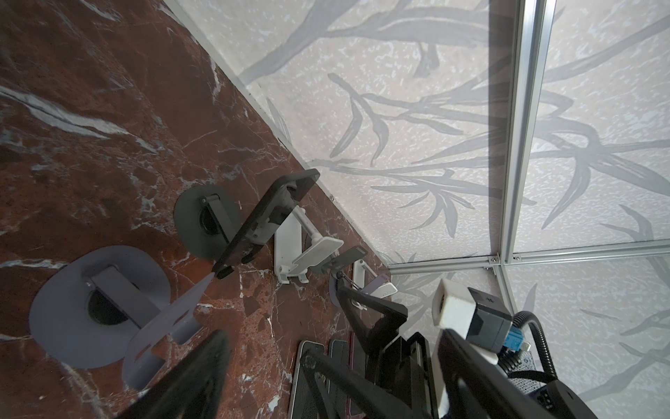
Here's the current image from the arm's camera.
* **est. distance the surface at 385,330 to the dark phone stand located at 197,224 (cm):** 24
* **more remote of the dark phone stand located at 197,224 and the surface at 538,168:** surface at 538,168
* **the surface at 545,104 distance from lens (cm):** 38
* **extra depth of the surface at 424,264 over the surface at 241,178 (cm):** 56
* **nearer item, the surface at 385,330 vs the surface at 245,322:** surface at 385,330
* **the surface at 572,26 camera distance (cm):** 30
